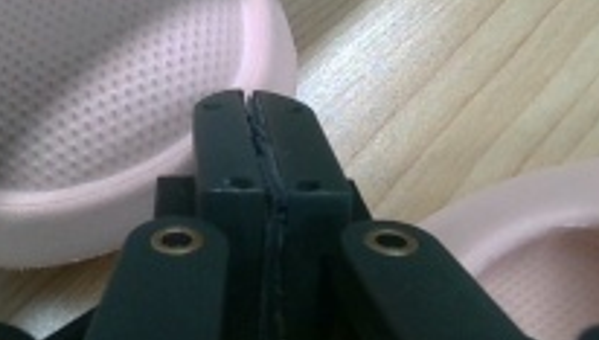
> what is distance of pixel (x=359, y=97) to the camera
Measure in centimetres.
16.1 centimetres
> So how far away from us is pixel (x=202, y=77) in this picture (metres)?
0.108 metres
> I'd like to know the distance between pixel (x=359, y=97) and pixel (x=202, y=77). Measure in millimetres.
62 millimetres
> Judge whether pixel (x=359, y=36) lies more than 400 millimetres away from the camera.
no
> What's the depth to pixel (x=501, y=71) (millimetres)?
171 millimetres
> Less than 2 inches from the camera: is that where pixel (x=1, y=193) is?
no
